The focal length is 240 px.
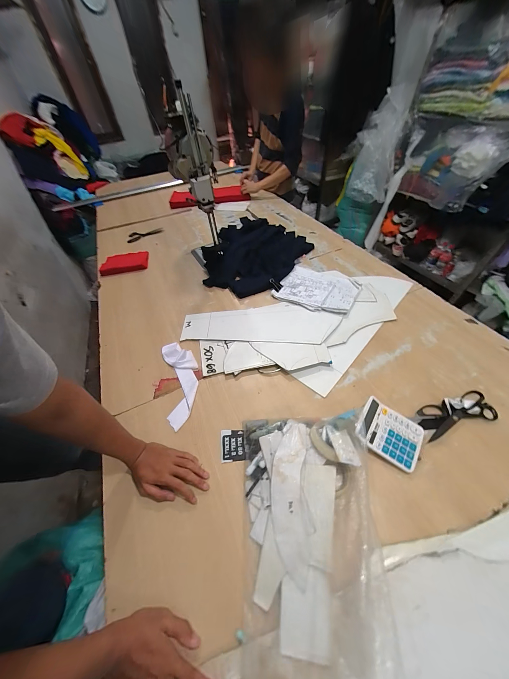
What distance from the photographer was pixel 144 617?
15.43 inches

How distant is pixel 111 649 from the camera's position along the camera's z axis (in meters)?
0.35

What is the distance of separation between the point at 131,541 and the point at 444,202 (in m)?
2.08

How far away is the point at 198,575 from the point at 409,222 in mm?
2318

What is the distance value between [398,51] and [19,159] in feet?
9.24

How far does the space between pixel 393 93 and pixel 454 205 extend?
0.91 m

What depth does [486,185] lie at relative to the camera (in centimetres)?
127.6

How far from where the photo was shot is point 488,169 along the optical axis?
49.53 inches

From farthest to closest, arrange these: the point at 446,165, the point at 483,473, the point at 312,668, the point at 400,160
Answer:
the point at 400,160
the point at 446,165
the point at 483,473
the point at 312,668

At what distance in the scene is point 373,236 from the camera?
2080 millimetres

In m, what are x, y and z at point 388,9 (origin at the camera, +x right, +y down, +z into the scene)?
(0.805, -1.987, 1.417)

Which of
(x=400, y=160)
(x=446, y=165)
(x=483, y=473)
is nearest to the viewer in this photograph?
(x=483, y=473)

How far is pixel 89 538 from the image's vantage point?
724 millimetres

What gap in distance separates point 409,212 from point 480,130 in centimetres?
53.3

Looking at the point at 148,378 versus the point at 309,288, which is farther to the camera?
the point at 309,288

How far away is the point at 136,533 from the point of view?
0.49 meters

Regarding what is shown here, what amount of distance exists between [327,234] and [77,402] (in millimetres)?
1248

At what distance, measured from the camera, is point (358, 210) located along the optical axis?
217.9 cm

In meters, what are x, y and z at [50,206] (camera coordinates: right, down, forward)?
(-1.653, -1.078, 1.905)

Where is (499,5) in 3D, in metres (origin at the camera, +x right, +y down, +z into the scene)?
(1.104, -1.504, 1.062)

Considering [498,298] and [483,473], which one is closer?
[483,473]

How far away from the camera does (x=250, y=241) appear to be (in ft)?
3.75

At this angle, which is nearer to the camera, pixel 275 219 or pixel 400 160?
pixel 275 219
